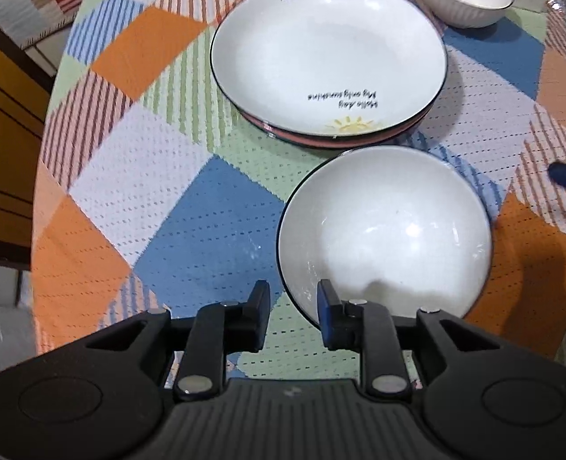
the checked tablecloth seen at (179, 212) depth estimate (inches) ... 11.0
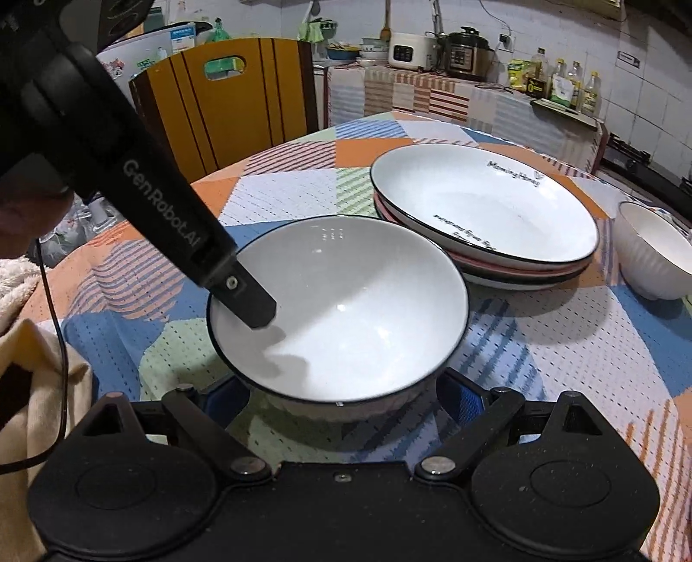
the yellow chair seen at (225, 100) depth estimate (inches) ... 21.6
